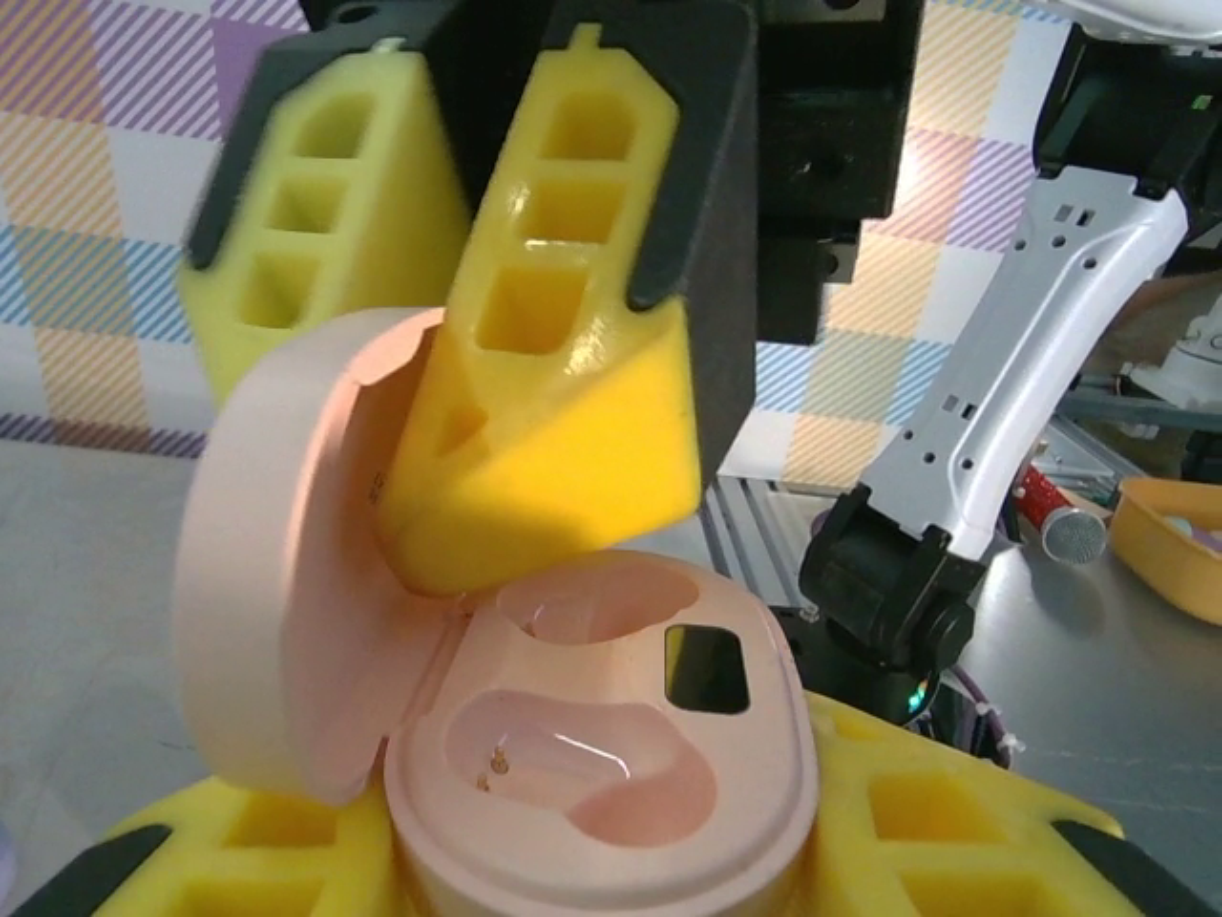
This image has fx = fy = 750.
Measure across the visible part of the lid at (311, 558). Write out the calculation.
Physical size: about 4.0 cm
Edges: (311, 331), (311, 795)
Size in pixels = 795 - 331 = 464 px
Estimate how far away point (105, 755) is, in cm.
37.6
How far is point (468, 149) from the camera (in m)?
0.105
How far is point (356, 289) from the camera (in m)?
0.084
